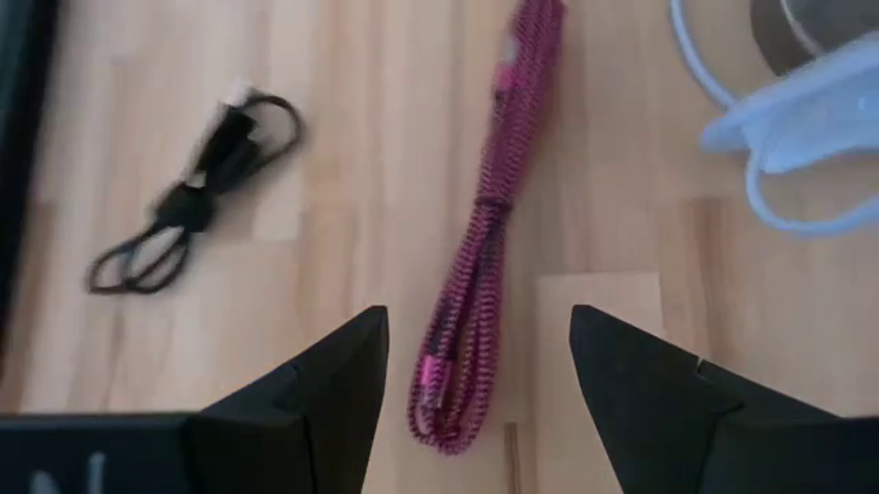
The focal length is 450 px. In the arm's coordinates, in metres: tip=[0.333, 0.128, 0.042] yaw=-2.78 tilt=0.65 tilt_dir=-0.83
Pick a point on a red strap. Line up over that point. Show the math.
Red strap: pixel (453, 382)
Going straight down, the gripper lands at: (511, 338)
Offset right in the image ≈ -0.018 m
Offset up in the image ≈ -0.014 m
Image right, in the arm's axes = (cos(yaw), sin(yaw)) = (cos(-2.78), sin(-2.78)) = (-0.935, -0.354)
Image up, in the arm's axes = (-sin(yaw), cos(yaw)) = (0.354, -0.935)
Move = offset right · image right + offset up · image up = -0.018 · (-0.935, -0.354) + (-0.014) · (0.354, -0.935) = (0.012, 0.019) m
Target = tip + move = (0.333, 0.128) + (0.012, 0.019) = (0.345, 0.147) m
Length of the move = √(0.012² + 0.019²) = 0.022 m
Lined up before the move (within 0.02 m)? 0.022 ≥ 0.02, so no
